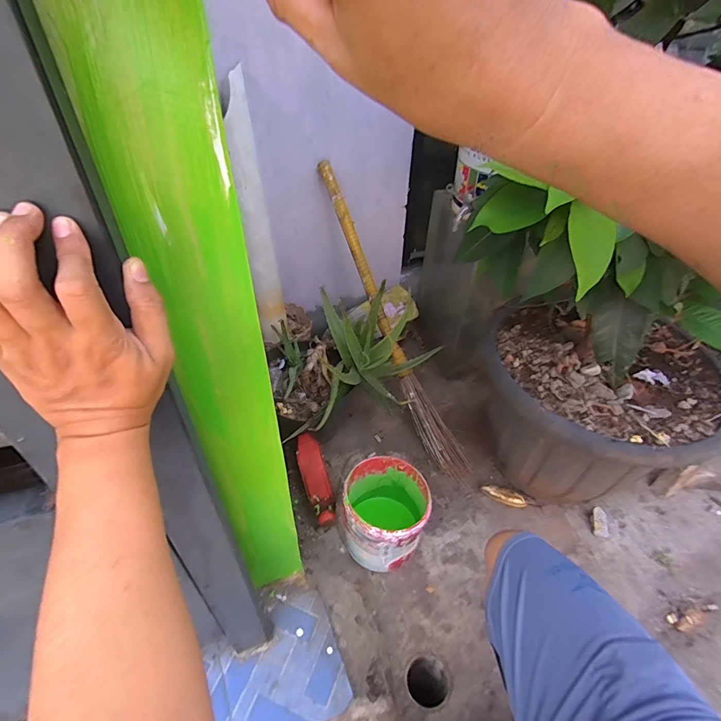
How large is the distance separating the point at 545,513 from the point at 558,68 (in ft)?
3.498

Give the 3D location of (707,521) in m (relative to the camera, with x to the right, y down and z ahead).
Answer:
(0.866, 0.401, 1.030)

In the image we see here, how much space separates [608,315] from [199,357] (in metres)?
0.577

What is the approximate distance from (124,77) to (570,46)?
0.280 metres

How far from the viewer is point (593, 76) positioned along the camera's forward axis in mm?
153

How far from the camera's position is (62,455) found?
10.93 inches

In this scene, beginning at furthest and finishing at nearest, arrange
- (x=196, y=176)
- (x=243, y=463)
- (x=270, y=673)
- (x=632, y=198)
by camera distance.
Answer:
1. (x=270, y=673)
2. (x=243, y=463)
3. (x=196, y=176)
4. (x=632, y=198)

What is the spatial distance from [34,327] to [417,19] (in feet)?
0.794

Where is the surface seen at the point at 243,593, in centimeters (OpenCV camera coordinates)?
(-17.1, 34.2, 60.7)

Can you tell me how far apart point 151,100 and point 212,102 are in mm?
41

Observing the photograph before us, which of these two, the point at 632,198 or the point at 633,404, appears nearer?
the point at 632,198

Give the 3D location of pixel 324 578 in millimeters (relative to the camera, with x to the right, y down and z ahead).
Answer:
(-76, 464, 882)

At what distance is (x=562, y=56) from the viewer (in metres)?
0.149

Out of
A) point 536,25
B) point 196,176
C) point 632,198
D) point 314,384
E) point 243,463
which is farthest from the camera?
point 314,384

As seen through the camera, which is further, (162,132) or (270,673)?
(270,673)

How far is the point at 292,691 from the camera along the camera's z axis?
2.339ft

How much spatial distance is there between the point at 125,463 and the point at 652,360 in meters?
1.018

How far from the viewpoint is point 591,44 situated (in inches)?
5.91

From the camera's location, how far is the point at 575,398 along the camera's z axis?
0.808 meters

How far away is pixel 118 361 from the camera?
10.42 inches

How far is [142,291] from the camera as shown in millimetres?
276

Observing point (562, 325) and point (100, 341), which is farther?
point (562, 325)

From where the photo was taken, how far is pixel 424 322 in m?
1.433
